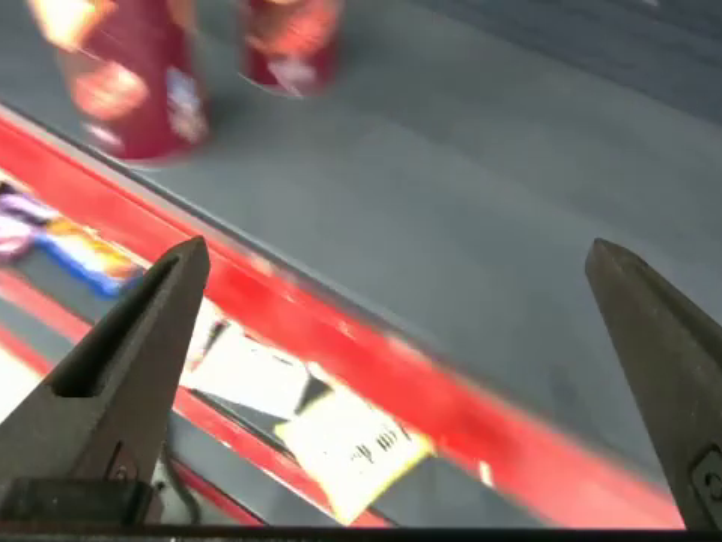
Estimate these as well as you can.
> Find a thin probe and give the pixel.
Thin probe not found
> Can you see a red lip? (yes/no)
Yes
